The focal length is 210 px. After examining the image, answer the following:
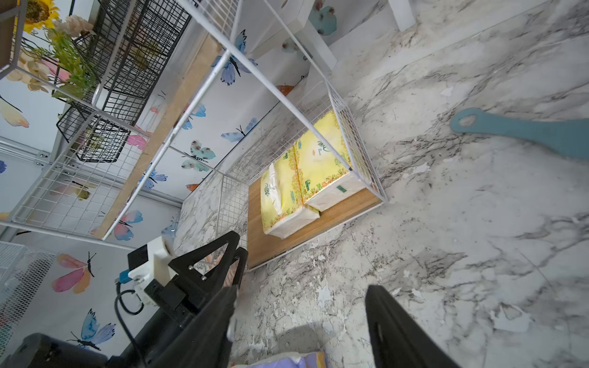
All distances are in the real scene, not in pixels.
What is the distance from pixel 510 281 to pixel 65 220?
3.313 ft

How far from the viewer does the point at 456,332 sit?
0.19 m

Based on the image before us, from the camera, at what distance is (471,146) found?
234mm

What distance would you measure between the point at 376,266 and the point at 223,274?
0.611 feet

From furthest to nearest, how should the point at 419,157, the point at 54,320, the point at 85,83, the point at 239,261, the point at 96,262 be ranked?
the point at 96,262, the point at 54,320, the point at 85,83, the point at 239,261, the point at 419,157

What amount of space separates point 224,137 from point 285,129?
289mm

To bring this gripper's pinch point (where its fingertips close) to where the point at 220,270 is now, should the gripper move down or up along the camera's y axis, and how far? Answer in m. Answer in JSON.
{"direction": "down", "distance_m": 0.046}

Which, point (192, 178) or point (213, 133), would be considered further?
point (192, 178)

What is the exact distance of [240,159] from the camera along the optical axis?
63.4cm

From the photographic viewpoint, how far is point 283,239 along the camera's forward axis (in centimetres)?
36.3

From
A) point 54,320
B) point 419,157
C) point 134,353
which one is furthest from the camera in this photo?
point 54,320

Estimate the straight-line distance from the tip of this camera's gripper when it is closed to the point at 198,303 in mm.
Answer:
170

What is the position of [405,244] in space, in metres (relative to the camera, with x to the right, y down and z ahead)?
(0.130, 0.068, 0.245)

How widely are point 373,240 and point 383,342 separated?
0.21m

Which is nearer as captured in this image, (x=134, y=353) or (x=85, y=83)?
(x=134, y=353)

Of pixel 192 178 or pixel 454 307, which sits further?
pixel 192 178

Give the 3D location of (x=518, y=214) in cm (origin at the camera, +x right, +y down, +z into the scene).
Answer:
(20.6, 2.7, 19.0)

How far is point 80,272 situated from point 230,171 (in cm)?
51.7

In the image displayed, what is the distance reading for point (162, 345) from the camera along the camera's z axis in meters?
0.20

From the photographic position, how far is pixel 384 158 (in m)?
0.30

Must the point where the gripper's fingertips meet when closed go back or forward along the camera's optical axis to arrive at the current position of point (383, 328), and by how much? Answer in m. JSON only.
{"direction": "back", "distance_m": 0.017}

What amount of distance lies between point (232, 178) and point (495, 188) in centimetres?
56.8

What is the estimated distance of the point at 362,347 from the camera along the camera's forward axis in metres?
0.23

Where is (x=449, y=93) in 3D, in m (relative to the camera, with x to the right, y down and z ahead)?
(0.204, -0.110, 0.273)

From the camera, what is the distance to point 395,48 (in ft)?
1.14

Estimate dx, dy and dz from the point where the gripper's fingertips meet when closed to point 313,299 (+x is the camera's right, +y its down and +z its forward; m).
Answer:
(0.025, 0.107, 0.203)

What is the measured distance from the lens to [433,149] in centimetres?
26.1
